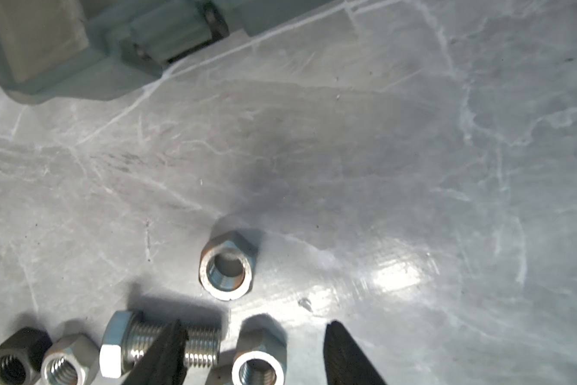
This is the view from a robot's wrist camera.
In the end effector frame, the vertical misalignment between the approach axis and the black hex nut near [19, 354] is 5.0cm down.
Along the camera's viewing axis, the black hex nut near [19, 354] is 14.0cm out.
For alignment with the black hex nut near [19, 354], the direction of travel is left.
